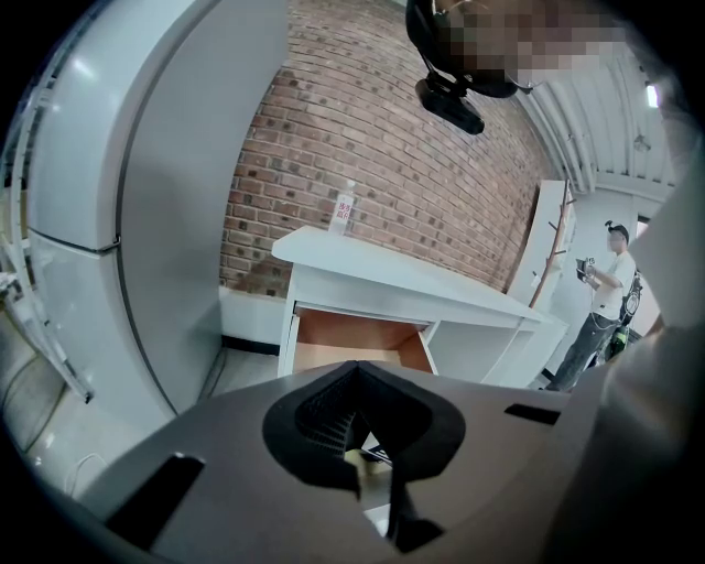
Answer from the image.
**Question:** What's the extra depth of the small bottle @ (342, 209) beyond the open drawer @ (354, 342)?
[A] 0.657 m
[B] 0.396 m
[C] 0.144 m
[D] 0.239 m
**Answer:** [D] 0.239 m

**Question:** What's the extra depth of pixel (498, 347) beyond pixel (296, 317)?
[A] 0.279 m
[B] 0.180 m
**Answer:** [A] 0.279 m

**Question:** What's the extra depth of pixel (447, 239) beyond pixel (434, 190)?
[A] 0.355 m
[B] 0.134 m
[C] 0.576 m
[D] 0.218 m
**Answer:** [B] 0.134 m

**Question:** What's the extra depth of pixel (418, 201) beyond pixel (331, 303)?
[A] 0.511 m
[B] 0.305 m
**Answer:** [A] 0.511 m

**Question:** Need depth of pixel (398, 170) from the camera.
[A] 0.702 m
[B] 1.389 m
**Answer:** [A] 0.702 m

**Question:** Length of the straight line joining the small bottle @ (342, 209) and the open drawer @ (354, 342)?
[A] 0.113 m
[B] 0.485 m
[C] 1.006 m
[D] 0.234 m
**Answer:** [B] 0.485 m

